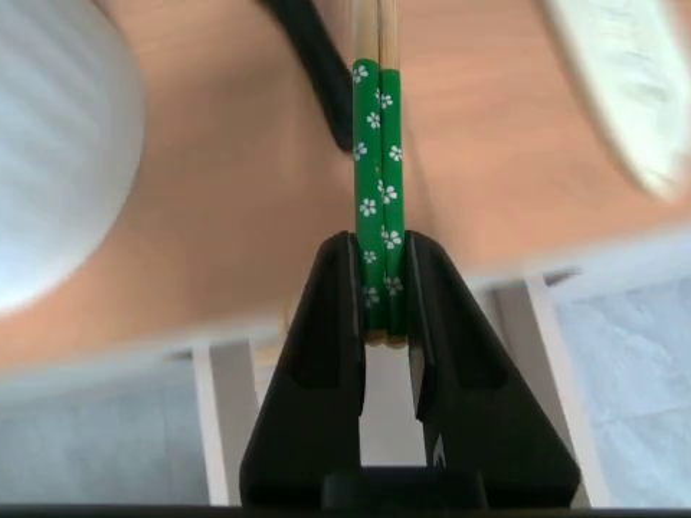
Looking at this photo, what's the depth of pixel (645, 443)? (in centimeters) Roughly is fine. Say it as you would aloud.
Eighty-two centimetres.
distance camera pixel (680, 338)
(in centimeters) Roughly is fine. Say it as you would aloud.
Eighty-four centimetres.
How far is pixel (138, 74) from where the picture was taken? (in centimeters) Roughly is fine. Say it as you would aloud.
Twenty-two centimetres.
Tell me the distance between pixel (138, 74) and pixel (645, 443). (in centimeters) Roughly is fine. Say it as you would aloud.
Ninety-five centimetres.
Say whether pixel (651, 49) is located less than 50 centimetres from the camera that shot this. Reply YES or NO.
YES.
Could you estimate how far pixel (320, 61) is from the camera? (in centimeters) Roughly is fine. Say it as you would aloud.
Twenty-one centimetres.
